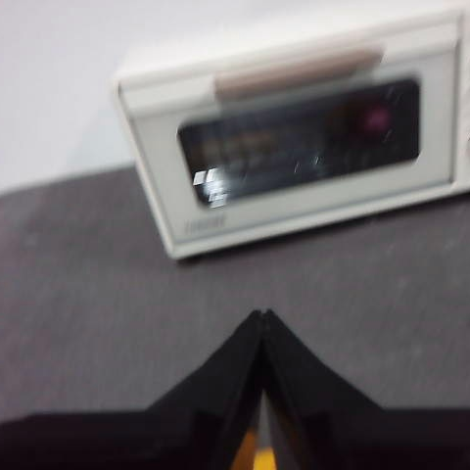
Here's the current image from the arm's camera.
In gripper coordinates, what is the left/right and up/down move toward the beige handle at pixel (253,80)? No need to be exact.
1 centimetre left, 6 centimetres up
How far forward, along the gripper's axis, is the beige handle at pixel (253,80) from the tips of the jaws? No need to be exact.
~27 centimetres
